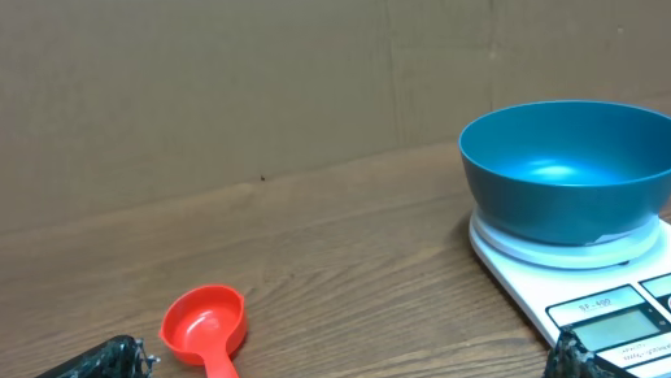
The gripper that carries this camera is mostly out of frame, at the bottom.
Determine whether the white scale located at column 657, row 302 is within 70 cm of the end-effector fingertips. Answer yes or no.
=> Yes
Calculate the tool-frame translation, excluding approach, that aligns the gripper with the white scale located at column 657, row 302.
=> 8.2 in to the right, then 4.2 in down
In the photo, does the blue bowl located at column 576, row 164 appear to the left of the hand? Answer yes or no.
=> No
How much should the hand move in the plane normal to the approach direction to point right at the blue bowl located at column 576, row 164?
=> 8.5 in to the right, then 2.5 in down
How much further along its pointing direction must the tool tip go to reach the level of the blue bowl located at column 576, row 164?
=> 12.1 in
